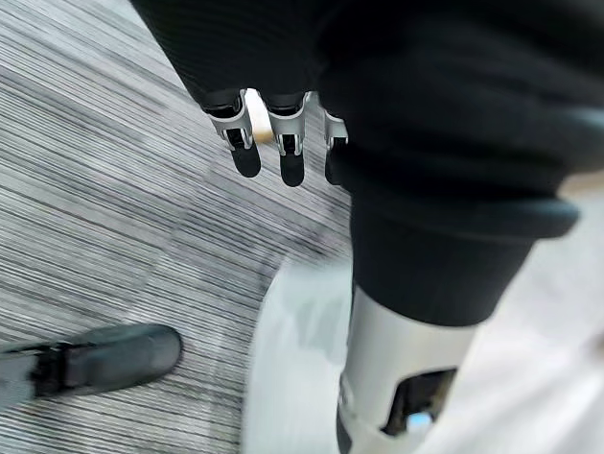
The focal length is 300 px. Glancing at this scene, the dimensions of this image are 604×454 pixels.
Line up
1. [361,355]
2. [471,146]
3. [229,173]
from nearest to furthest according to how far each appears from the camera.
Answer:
[471,146] → [361,355] → [229,173]

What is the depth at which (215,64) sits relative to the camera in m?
0.079

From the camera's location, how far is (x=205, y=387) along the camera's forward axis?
424 millimetres

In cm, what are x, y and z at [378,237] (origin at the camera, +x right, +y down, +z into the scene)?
(1.7, 0.2, 6.5)

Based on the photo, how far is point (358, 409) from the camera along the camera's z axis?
0.075m

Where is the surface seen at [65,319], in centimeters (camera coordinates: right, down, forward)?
(-32.0, 12.5, 40.8)

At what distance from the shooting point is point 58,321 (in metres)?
0.405

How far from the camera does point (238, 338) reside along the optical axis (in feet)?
1.498

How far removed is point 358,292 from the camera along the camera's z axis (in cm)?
7.4

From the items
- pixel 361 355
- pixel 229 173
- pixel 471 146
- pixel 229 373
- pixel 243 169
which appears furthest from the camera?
pixel 229 173

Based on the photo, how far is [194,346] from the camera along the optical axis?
17.18 inches

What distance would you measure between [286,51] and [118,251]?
1.567 ft

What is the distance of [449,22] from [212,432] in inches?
19.85

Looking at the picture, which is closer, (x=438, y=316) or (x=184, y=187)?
(x=438, y=316)

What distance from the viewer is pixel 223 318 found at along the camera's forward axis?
0.460m

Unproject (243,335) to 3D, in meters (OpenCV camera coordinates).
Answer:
(-0.091, 0.169, 0.460)

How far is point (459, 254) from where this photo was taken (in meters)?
0.058

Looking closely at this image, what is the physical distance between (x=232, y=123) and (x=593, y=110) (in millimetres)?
136

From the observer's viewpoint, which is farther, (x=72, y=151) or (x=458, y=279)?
(x=72, y=151)

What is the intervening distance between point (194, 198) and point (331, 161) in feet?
1.586

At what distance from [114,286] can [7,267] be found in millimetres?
132

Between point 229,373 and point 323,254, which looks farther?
point 323,254

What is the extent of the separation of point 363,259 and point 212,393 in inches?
17.59
